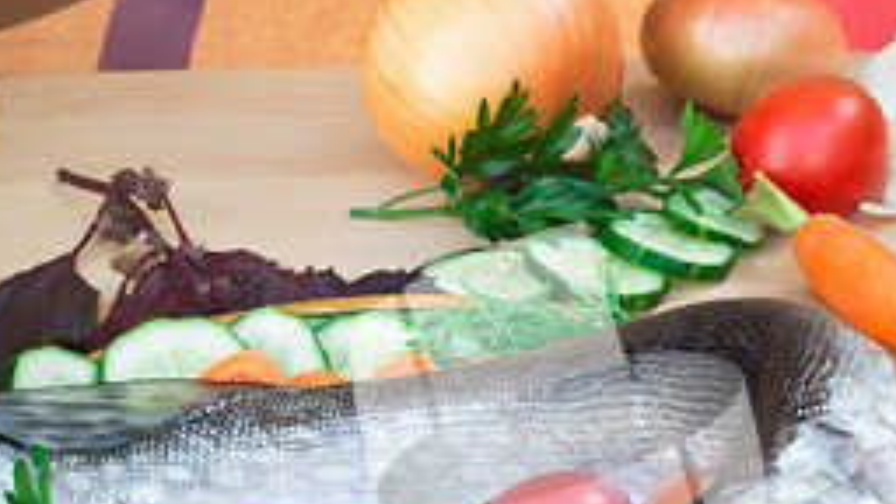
The actual length of the parsley sprig at (x=558, y=169) is close to 0.139m.
The z-distance from the camera to the parsley sprig at (x=558, y=169) is 1.006m.
